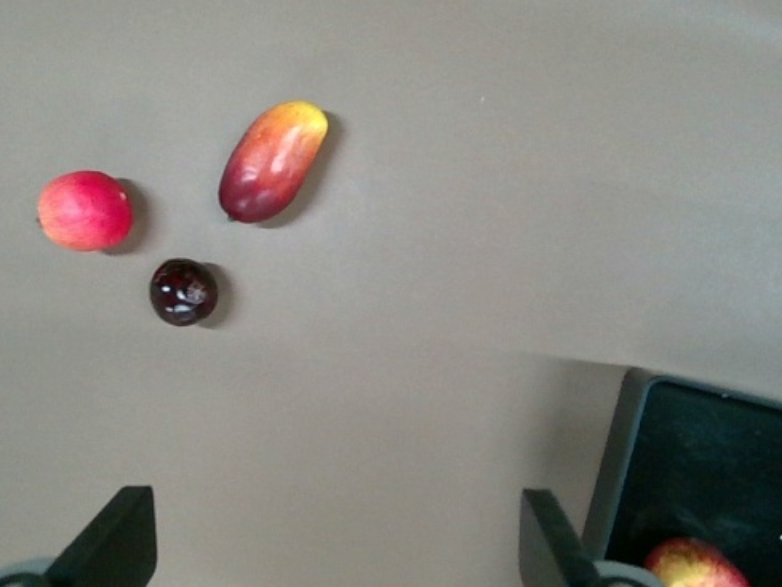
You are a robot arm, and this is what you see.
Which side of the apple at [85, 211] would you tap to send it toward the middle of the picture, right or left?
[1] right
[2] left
[2] left
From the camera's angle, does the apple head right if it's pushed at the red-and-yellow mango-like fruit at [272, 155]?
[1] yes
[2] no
[1] yes
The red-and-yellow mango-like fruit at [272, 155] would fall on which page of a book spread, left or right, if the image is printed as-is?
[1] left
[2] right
[1] left
